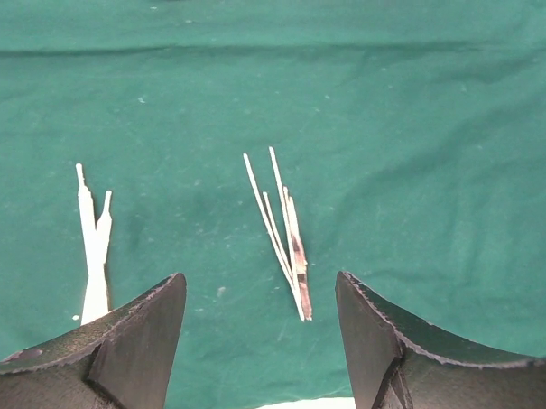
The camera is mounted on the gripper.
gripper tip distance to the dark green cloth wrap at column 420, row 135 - 197 millimetres.
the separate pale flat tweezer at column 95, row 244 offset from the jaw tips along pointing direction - 86 millimetres.
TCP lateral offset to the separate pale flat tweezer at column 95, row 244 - 135 millimetres left.
